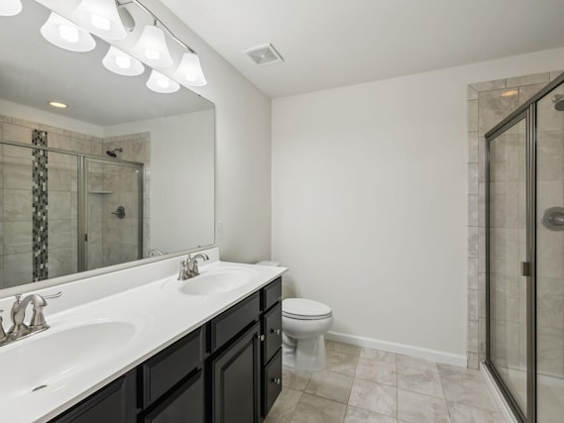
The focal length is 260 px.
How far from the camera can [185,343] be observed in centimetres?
86

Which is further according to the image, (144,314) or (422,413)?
(422,413)

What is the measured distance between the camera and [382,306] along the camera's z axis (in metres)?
2.26

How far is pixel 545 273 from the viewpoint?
4.51ft

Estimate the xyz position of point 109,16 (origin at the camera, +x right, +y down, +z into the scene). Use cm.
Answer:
(-73, -82, 112)

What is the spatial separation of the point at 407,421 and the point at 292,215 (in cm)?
170

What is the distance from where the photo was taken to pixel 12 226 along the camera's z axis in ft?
3.07

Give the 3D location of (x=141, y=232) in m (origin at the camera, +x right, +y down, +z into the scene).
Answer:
(-0.74, 0.11, 1.39)

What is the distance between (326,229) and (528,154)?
1.47 m

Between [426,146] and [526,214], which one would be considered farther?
[426,146]

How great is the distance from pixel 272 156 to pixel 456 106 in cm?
161

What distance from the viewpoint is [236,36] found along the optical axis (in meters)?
1.71

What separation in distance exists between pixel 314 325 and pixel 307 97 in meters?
2.01

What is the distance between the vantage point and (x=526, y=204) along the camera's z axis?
4.74ft

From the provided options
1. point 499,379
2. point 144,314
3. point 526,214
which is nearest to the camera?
point 144,314

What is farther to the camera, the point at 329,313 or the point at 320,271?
the point at 320,271

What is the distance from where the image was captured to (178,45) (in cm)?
158

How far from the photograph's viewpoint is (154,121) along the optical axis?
57.6 inches

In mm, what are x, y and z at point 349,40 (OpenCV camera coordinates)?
(454, -1152, 1745)

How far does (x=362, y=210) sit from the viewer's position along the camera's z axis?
229cm

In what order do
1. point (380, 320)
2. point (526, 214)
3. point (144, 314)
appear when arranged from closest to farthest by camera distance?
point (144, 314) → point (526, 214) → point (380, 320)

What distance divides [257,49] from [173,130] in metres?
0.85

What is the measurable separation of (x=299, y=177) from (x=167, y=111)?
1.32m
